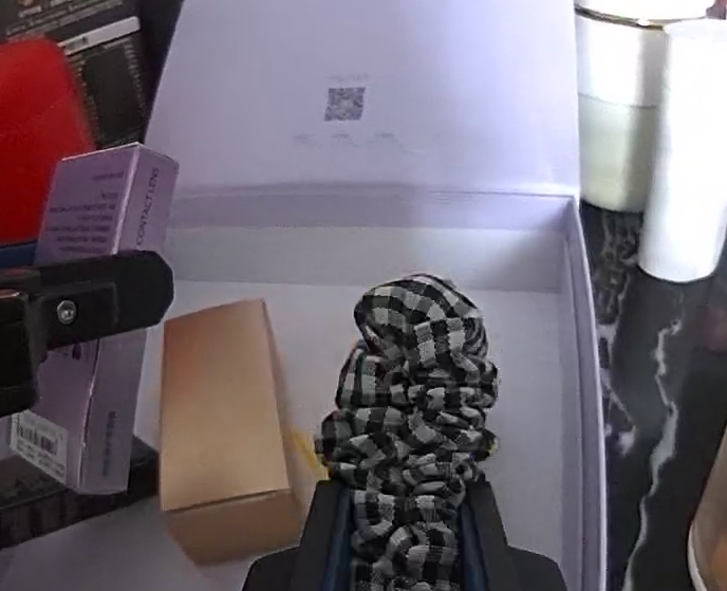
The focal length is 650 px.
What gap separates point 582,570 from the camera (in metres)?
0.17

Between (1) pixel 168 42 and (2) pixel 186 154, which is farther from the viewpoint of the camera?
(1) pixel 168 42

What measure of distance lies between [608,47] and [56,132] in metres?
0.27

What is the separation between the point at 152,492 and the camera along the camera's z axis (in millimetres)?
240

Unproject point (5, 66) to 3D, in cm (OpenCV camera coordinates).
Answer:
(-16.5, -10.7, 25.5)

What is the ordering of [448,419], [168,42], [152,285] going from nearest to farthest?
[448,419] < [152,285] < [168,42]

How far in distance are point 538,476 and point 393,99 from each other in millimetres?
185

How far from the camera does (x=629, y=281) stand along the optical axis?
31.8cm

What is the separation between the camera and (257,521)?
7.97 inches

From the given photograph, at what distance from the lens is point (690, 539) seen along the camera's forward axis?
0.642 feet

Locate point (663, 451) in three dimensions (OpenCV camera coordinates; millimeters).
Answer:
(119, 62, 234)

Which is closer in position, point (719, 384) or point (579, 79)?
point (719, 384)

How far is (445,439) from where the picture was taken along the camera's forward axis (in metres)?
0.12

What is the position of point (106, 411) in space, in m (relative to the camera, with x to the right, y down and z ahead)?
(-0.066, 0.029, 0.154)

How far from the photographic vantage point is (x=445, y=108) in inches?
11.69

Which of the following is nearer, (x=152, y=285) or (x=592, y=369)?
(x=152, y=285)

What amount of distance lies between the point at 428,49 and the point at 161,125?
0.15 metres

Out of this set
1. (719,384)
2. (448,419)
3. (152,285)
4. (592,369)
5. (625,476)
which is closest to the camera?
(448,419)

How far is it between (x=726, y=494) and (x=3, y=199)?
0.988ft

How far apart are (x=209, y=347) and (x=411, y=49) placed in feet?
0.58

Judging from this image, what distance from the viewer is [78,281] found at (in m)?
0.13

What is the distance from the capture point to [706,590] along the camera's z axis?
0.18m

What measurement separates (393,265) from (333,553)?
23.4 centimetres
